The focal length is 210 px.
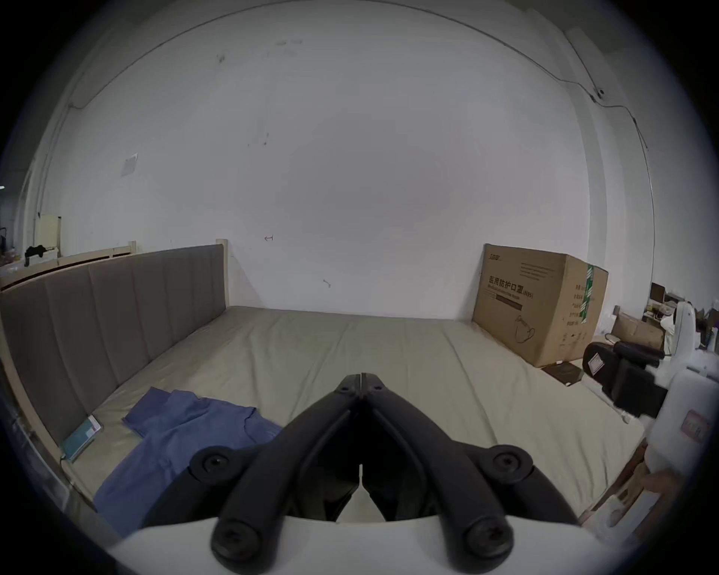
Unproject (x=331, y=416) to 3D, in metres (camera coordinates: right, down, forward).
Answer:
(-0.011, 0.050, 0.072)

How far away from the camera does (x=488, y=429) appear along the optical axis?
390 mm

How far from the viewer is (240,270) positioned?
3.511ft

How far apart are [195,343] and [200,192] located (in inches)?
34.79

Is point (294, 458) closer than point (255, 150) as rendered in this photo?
Yes

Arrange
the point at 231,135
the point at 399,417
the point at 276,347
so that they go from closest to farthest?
the point at 399,417 → the point at 276,347 → the point at 231,135

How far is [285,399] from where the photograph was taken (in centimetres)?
47.5

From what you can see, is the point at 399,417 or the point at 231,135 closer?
the point at 399,417

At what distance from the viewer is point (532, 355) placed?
2.317 feet

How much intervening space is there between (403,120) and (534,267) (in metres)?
1.019

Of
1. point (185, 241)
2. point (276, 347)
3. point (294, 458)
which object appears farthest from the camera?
point (185, 241)

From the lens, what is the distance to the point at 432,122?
0.940m

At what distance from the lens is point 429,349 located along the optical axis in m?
0.828

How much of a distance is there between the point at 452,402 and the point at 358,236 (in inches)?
34.21

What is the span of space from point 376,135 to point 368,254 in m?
0.663

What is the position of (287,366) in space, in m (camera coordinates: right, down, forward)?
(-0.227, 0.246, 0.618)

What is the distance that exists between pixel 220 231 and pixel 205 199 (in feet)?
0.756

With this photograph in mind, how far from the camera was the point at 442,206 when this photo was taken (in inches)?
42.24

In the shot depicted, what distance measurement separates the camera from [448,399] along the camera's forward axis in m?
0.516

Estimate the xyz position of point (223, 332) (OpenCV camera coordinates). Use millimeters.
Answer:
(-568, 184, 757)

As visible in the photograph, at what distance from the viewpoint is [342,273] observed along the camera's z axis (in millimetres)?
1121

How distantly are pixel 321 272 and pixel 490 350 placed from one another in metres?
0.921

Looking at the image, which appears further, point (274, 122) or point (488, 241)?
point (488, 241)
